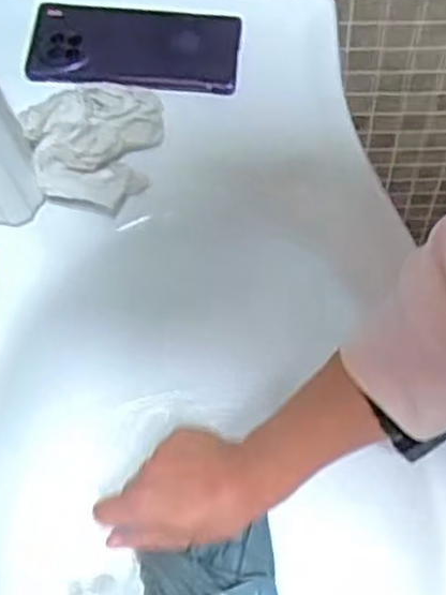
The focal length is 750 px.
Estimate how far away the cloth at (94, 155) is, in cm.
55.3
